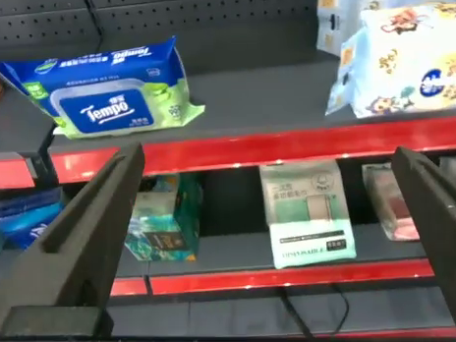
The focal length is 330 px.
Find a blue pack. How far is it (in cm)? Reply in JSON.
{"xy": [99, 81], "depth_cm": 34.7}
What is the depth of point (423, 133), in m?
0.396
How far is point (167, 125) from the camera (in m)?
0.404
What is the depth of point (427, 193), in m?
0.105
